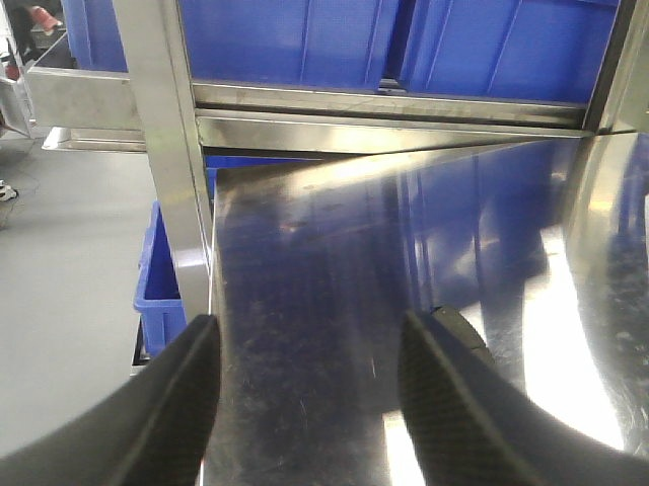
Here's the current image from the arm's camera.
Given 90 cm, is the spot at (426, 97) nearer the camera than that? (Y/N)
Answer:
Y
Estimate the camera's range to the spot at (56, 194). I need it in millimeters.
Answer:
about 1999 mm
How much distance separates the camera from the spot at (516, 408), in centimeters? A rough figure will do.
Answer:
about 8 cm
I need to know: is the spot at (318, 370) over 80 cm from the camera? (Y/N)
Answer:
N
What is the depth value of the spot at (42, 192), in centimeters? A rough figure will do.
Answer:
about 202 cm
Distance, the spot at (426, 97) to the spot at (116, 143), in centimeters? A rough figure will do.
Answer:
about 43 cm
